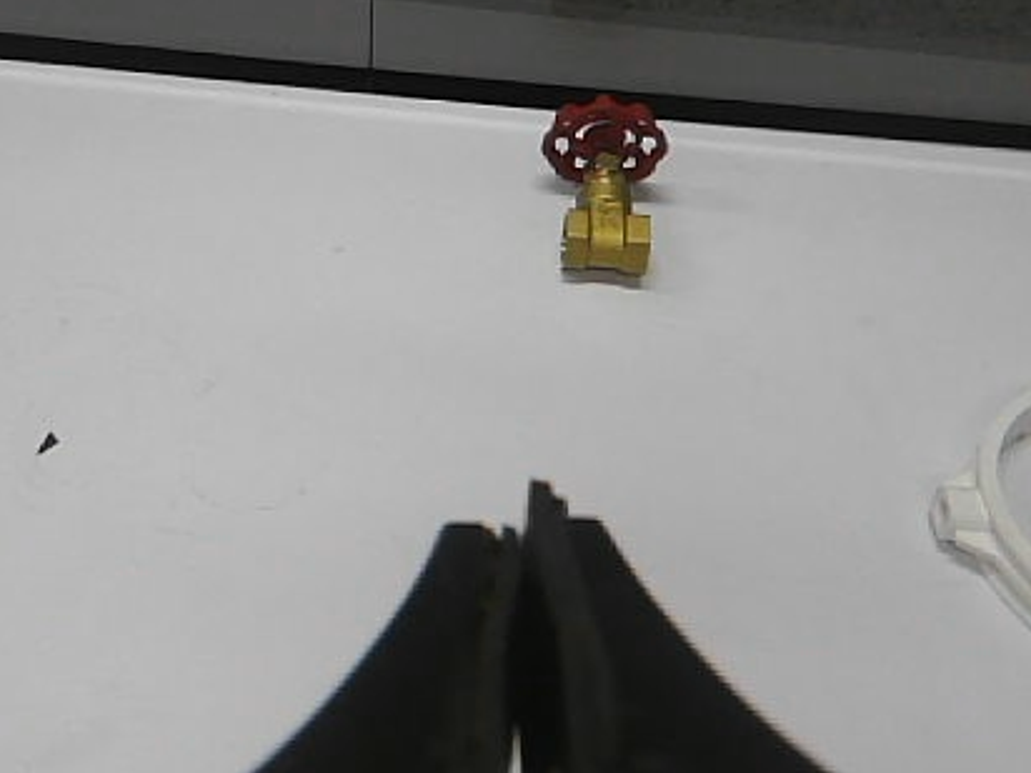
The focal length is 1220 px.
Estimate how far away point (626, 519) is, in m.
0.40
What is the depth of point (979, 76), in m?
0.57
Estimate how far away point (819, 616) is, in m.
0.38
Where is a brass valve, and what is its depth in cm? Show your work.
Location: (606, 143)
Edge pixels: (595, 266), (609, 99)
Size in pixels = √((609 - 595)² + (266 - 99)²) = 168 px
Physical size ≈ 7.0 cm
Distance from the camera = focal length × physical size / size in pixels = 1220 × 7.0 / 168 = 50.8 cm
